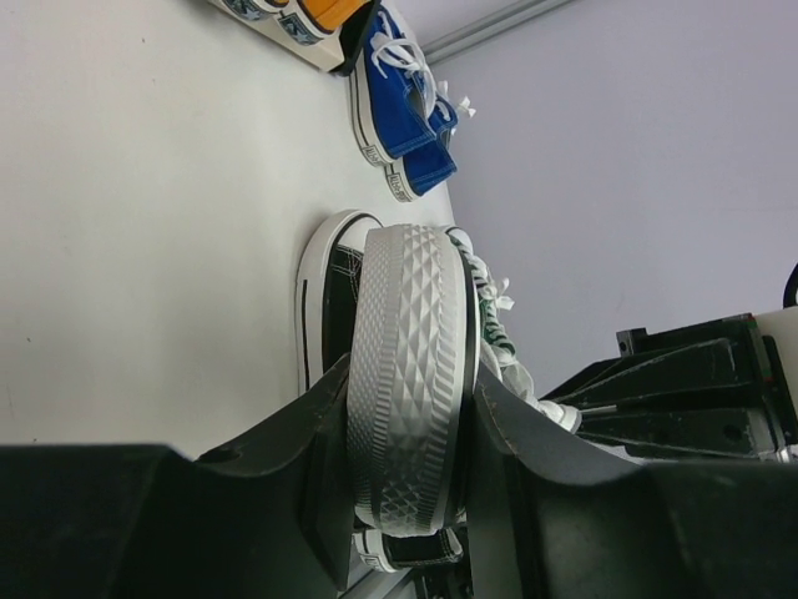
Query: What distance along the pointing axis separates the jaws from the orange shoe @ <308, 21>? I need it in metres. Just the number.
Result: 0.322
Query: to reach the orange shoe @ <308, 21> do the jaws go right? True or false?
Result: false
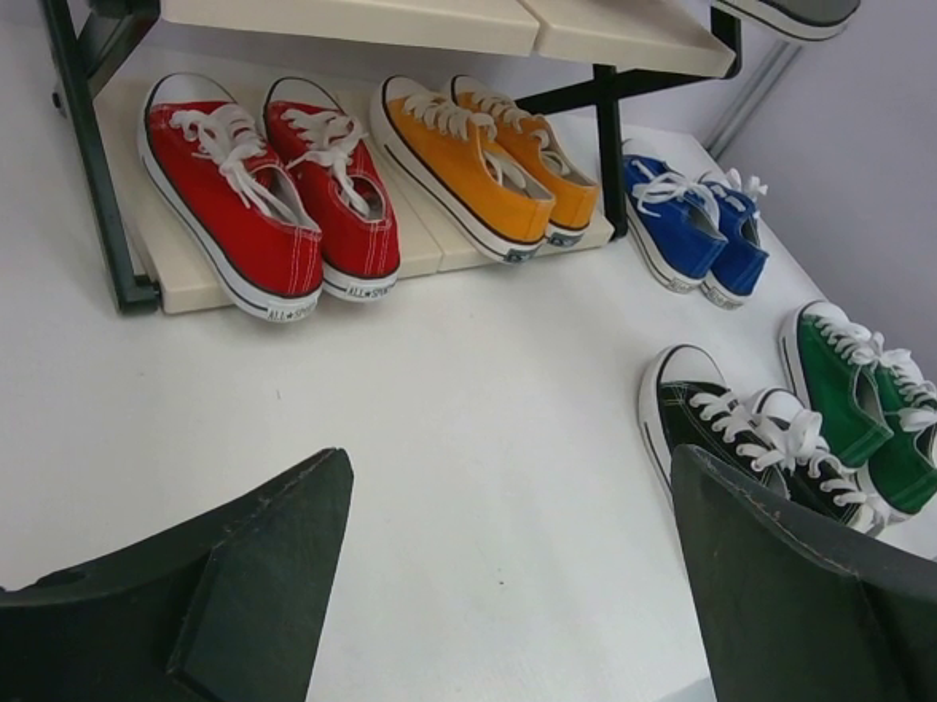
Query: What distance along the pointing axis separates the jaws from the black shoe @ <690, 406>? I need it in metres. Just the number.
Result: 0.248
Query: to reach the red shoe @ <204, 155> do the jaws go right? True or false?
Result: false
